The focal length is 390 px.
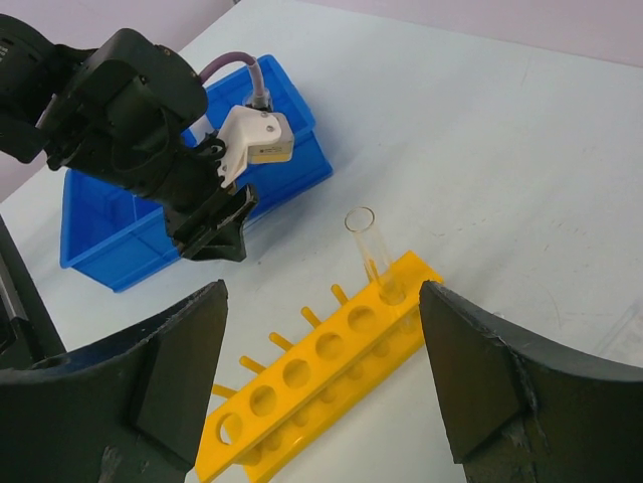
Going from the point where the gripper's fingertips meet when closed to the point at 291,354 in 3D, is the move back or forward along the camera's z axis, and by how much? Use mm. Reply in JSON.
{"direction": "forward", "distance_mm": 158}

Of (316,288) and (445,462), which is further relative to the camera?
(316,288)

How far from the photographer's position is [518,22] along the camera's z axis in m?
0.505

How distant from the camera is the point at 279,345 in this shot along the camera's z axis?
16.05 inches

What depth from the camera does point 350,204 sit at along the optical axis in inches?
19.11

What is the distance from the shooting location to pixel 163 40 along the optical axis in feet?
2.815

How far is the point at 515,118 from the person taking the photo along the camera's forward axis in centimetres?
47.4

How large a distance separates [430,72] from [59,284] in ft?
2.073

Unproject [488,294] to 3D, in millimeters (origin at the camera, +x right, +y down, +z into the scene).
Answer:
(155, 48, 374)

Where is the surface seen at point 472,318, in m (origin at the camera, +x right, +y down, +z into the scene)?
(0.038, 0.019, 0.102)

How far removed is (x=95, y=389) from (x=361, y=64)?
0.652 meters

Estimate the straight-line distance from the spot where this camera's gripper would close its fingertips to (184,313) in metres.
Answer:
0.056

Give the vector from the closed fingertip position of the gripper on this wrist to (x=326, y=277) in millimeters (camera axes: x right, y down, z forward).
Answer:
(1, 20, 292)

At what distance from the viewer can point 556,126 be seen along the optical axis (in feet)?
1.473

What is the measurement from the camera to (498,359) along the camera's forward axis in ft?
0.268

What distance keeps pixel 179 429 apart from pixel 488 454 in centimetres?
7.6

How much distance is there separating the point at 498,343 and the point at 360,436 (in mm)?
297

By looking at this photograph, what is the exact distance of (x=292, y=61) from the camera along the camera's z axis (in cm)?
70.0

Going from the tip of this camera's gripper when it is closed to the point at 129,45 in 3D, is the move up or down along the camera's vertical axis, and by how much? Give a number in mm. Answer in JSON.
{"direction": "up", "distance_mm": 150}

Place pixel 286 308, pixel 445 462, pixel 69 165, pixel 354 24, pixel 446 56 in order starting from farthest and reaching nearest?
pixel 354 24 > pixel 446 56 > pixel 286 308 > pixel 445 462 > pixel 69 165

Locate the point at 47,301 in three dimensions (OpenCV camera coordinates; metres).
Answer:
(-0.411, 0.085, 0.574)

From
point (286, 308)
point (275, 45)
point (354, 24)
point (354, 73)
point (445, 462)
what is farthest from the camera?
point (275, 45)

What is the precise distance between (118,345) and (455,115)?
50.9 centimetres

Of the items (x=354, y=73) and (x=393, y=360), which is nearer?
(x=393, y=360)

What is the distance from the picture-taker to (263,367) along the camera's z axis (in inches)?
15.81

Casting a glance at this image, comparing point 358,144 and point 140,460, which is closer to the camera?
point 140,460

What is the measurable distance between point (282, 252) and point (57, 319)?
0.345 meters
